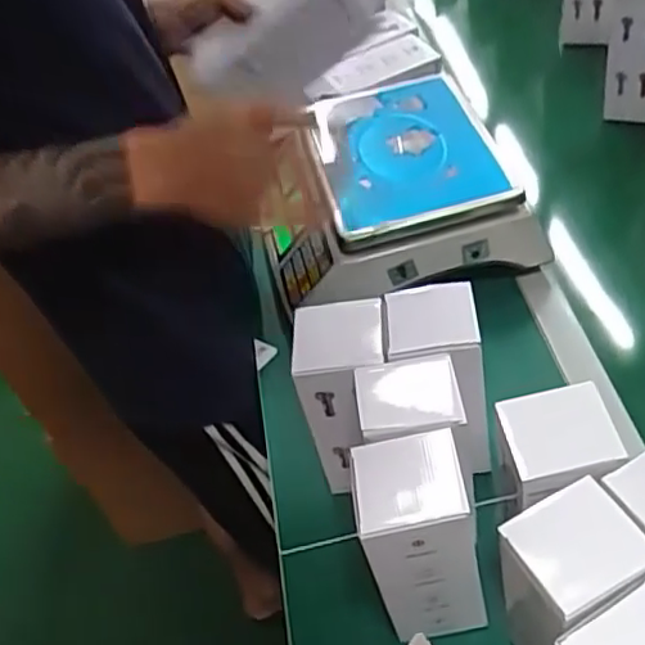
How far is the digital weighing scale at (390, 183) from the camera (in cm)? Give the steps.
Endpoints: (264, 245), (523, 188)
Actual size ~ 30.4 cm
Size in pixels = sqrt((523 - 264)**2 + (245 - 188)**2) = 265 px
Focal length ~ 760 px
Distance from the camera = focal length * actual size / size in pixels = 760 * 30.4 / 265 = 87.2 cm
